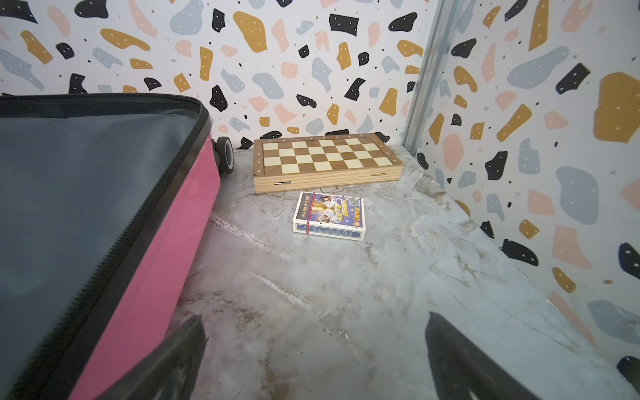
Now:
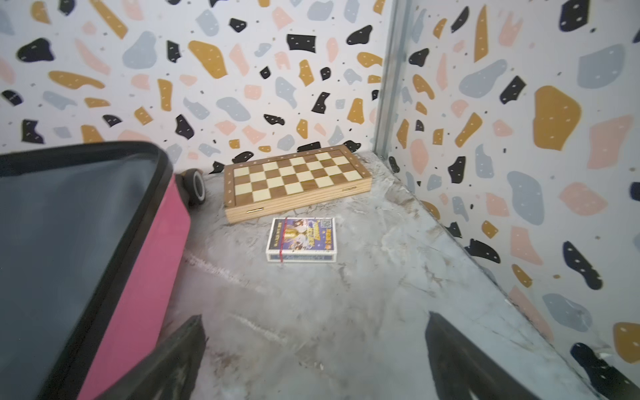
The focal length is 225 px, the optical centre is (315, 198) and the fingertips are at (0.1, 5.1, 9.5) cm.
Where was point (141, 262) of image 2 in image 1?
[172, 215]
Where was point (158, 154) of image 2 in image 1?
[200, 110]
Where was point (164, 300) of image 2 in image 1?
[190, 253]
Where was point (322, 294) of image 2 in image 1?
[348, 268]
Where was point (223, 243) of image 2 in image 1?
[249, 210]
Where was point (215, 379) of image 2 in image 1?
[237, 332]
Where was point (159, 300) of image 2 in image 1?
[185, 253]
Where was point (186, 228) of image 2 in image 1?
[216, 189]
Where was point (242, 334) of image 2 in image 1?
[266, 294]
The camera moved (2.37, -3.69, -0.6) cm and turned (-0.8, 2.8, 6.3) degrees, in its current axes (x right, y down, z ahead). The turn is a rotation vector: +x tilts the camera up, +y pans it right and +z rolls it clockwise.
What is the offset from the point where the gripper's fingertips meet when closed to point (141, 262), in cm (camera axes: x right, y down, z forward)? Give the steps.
In image 1: (172, 215)
Lens distortion: small, but non-square pixels can throw off triangulation
Estimated depth ≈ 19.1 cm
Right of the camera ≈ -14.8 cm
Down from the camera ≈ 5.1 cm
Offset = (right, down, depth) - fingertips = (-14.8, 5.1, 19.1) - (0.1, 5.1, 9.5) = (-14.9, 0.0, 9.6) cm
If I closed now, would that point be between the fingertips? no
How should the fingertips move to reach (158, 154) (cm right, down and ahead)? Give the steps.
In image 1: (200, 110)
Lens distortion: small
With the camera's turn undone = (200, 110) rotated by (0.8, -2.8, -6.3) degrees = (176, 118)
Parallax in y = 118 - 154 = -36 px
Pixels from centre = 118 - 198 = -80 px
Depth = (focal length · move down - pixels from centre · move ahead) / parallax = (225 · (-3.69) - (-80) · (-0.6)) / (-36) = (-830.25 - 48) / (-36) = -878.25 / (-36) = 24.4 cm
Right of the camera ≈ -17.0 cm
Down from the camera ≈ -4.4 cm
Offset = (right, down, depth) - fingertips = (-17.0, -4.4, 24.4) - (0.1, 5.1, 9.5) = (-17.1, -9.5, 14.9) cm
If I closed now, would that point be between the fingertips? no
